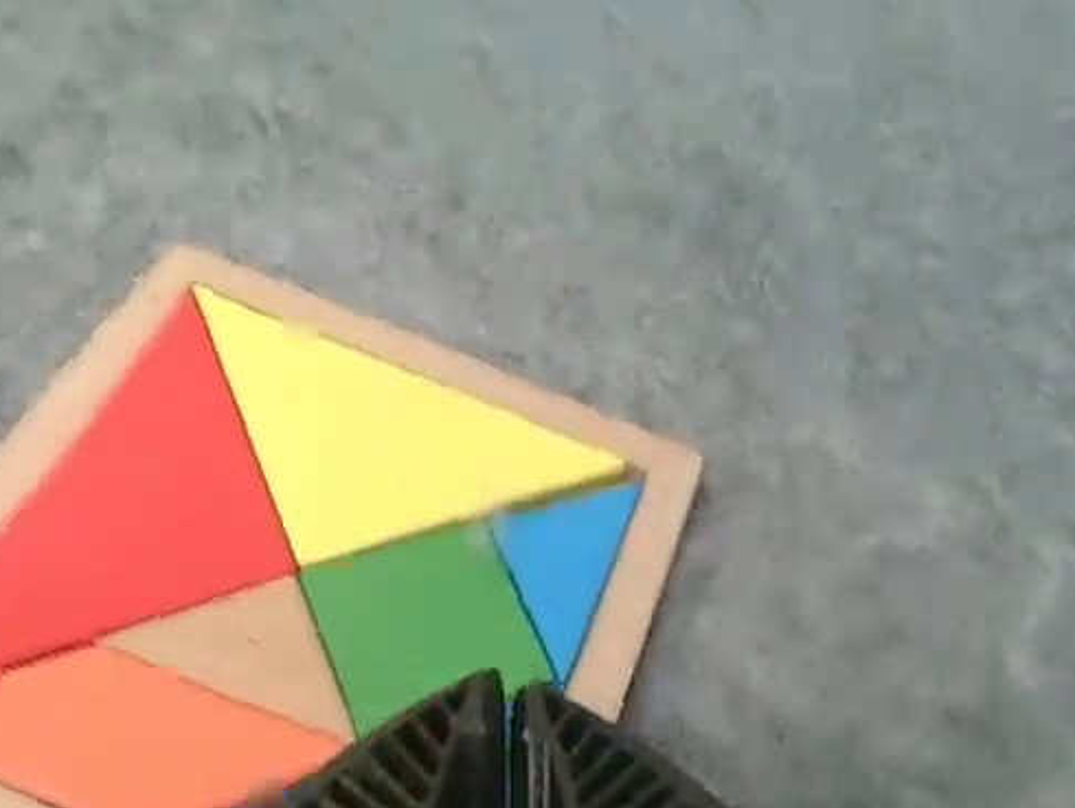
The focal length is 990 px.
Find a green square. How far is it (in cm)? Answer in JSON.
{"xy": [420, 613], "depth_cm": 18.5}
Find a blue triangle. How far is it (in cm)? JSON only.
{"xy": [560, 547], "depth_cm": 19.6}
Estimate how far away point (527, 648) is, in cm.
18.5
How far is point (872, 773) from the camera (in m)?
0.186
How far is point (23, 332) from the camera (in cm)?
20.5
